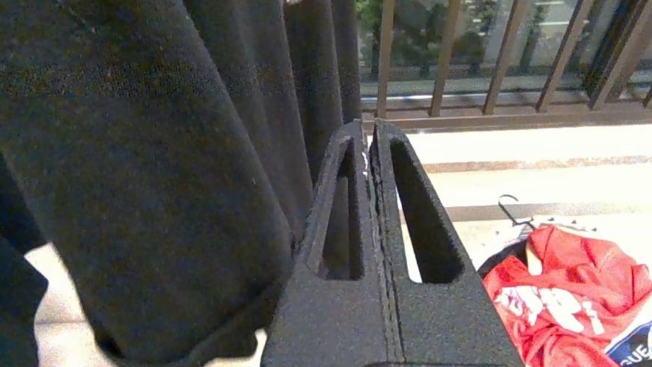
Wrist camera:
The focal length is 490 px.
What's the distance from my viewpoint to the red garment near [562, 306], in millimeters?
774 millimeters.
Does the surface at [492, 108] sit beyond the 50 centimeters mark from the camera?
Yes.
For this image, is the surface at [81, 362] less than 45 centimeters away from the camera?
No.
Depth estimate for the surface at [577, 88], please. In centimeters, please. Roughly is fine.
114 centimeters.
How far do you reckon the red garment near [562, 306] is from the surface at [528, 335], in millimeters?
75 millimeters.
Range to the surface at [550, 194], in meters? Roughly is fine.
1.25 meters.
